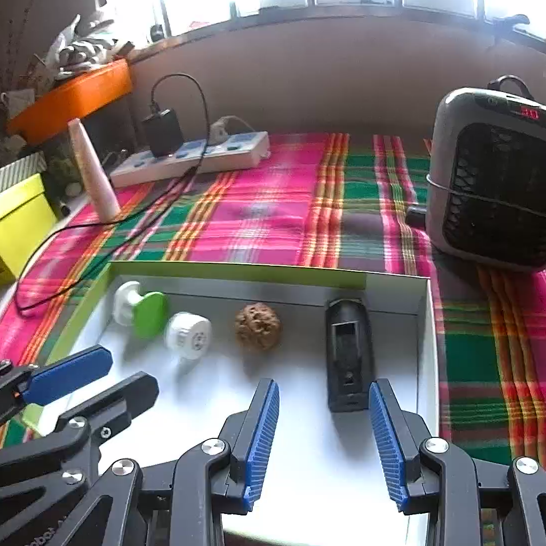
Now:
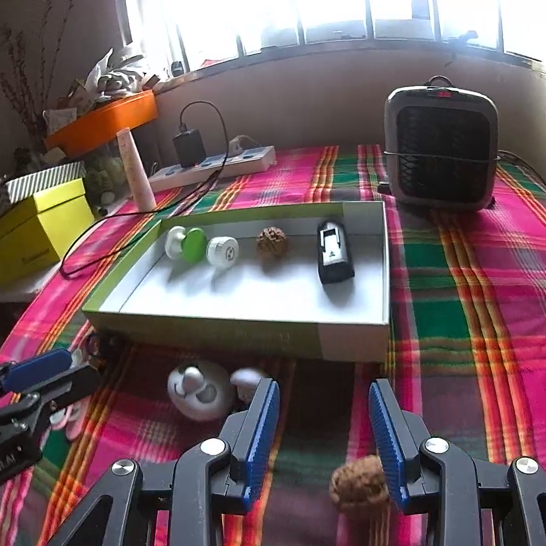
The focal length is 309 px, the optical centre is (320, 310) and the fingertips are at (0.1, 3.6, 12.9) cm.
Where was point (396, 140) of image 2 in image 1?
[450, 169]
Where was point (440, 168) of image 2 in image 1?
[501, 216]
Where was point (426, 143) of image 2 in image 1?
[491, 179]
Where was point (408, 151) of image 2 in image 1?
[465, 189]
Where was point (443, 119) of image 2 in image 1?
[521, 149]
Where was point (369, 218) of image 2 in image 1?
[402, 296]
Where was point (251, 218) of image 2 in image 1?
[232, 276]
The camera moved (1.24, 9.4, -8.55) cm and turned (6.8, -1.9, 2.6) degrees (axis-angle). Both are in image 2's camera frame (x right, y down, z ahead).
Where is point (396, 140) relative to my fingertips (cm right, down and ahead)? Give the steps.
In image 1: (450, 169)
Lens distortion: too large to triangulate
Depth ≈ 26.8 cm
Right of the camera ≈ 7.5 cm
Down from the camera ≈ -16.9 cm
From the fingertips = (right, down, depth) - fingertips = (7.5, -16.9, 26.8) - (0.1, 3.6, 12.9) = (7.4, -20.5, 13.9) cm
Between the fingers? no
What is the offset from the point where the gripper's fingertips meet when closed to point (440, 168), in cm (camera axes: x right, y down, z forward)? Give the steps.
In image 1: (501, 216)
Lens distortion: too large to triangulate
Depth ≈ 26.8 cm
Right of the camera ≈ 11.9 cm
Down from the camera ≈ -14.1 cm
From the fingertips = (right, down, depth) - fingertips = (11.9, -14.1, 26.8) - (0.1, 3.6, 12.9) = (11.8, -17.7, 13.9) cm
Between the fingers? no
